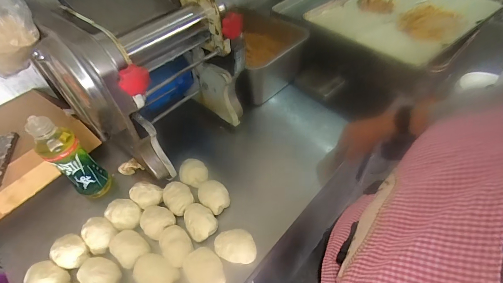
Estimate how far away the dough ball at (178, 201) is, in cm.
57.0
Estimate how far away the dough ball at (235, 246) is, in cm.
49.4
